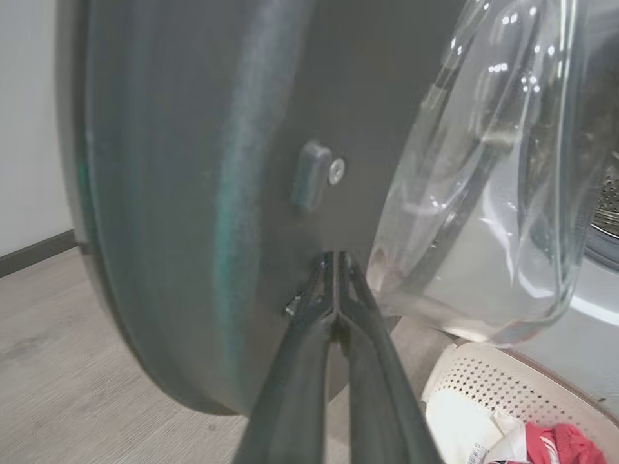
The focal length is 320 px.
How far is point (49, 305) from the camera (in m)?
0.648
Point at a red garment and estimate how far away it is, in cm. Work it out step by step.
Pixel: (558, 443)
Opposite edges: (526, 443), (593, 443)
Size in the image = 593 - 526 = 67 px
True size ~ 9.9 cm
Distance = focal length * true size / size in the image = 320 * 9.9 / 67 = 47.3 cm
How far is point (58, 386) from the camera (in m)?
0.528
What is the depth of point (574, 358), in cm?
52.5
